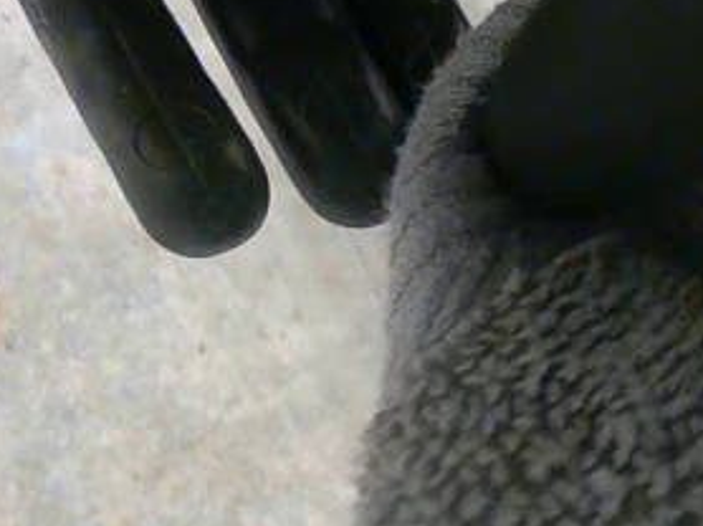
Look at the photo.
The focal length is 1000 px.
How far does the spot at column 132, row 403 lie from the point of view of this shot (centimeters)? The depth is 69.2 cm.
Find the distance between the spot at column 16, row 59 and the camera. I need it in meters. It's roughly 0.679 m from the lens.
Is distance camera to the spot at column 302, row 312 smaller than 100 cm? yes
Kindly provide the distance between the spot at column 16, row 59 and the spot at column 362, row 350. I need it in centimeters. roughly 30.4 cm
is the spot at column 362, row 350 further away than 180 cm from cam no
